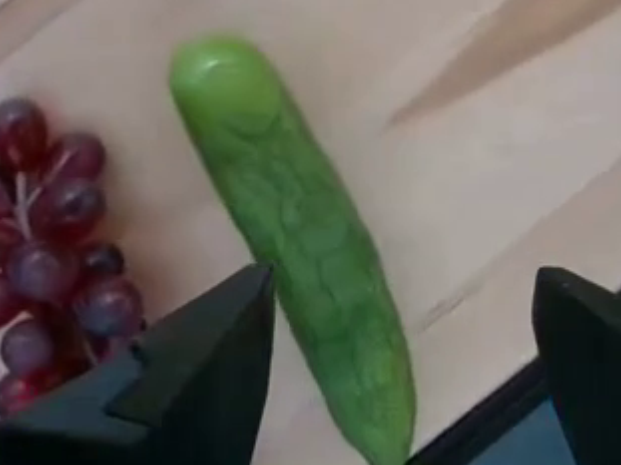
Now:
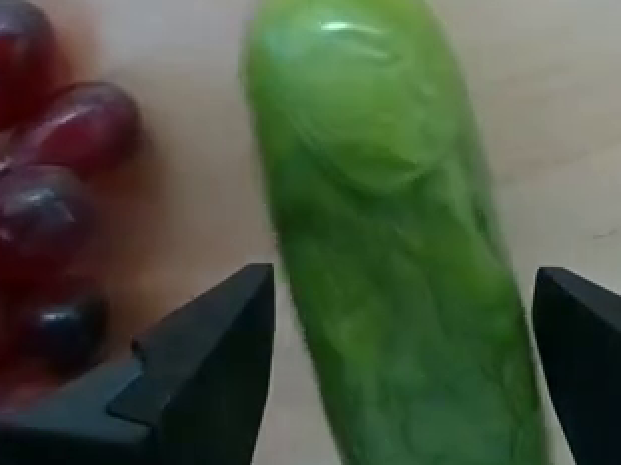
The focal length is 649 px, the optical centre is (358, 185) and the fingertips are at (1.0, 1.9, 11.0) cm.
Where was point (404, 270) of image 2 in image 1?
[277, 167]
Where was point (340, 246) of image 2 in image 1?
[244, 164]
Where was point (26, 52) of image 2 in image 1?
[34, 126]
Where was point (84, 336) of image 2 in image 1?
[114, 265]
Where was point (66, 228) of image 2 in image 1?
[94, 206]
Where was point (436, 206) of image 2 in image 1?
[283, 132]
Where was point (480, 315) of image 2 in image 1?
[318, 181]
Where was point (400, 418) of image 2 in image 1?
[297, 243]
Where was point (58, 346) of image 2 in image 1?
[104, 272]
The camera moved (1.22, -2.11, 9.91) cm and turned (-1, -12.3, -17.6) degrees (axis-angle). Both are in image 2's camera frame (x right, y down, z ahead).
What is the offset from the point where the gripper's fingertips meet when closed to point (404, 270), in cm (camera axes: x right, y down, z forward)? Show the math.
Same point in image 1: (277, 167)
Lens distortion: small
With the camera's turn undone = (277, 167) rotated by (1, 12.3, 17.6) degrees = (426, 154)
Parallax in y = 154 - 270 = -116 px
Pixels from centre = 154 - 185 = -31 px
Depth = (focal length · move down - pixels from centre · move ahead) / parallax = (649 · (-2.11) - (-31) · 9.91) / (-116) = (-1369.39 - (-307.21)) / (-116) = -1062.18 / (-116) = 9.2 cm
Right of the camera = (x - centre x) · depth / focal length = (404 - 358) · 9.2 / 649 = 0.7 cm
Down from the camera = (y - centre y) · depth / focal length = (270 - 185) · 9.2 / 649 = 1.2 cm
Offset = (right, down, depth) - fingertips = (0.7, 1.2, 9.2) - (1.0, 1.9, 11.0) = (-0.3, -0.7, -1.8) cm
Between the fingers? maybe
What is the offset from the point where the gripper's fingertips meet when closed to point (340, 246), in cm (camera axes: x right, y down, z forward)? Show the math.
Same point in image 1: (244, 164)
Lens distortion: small
With the camera's turn undone = (244, 164) rotated by (1, 12.3, 17.6) degrees = (396, 141)
Parallax in y = 141 - 246 = -105 px
Pixels from centre = 141 - 185 = -44 px
Depth = (focal length · move down - pixels from centre · move ahead) / parallax = (649 · (-2.11) - (-44) · 9.91) / (-105) = (-1369.39 - (-436.04)) / (-105) = -933.35 / (-105) = 8.9 cm
Right of the camera = (x - centre x) · depth / focal length = (340 - 358) · 8.9 / 649 = -0.2 cm
Down from the camera = (y - centre y) · depth / focal length = (246 - 185) · 8.9 / 649 = 0.8 cm
Offset = (right, down, depth) - fingertips = (-0.2, 0.8, 8.9) - (1.0, 1.9, 11.0) = (-1.2, -1.1, -2.1) cm
Between the fingers? maybe
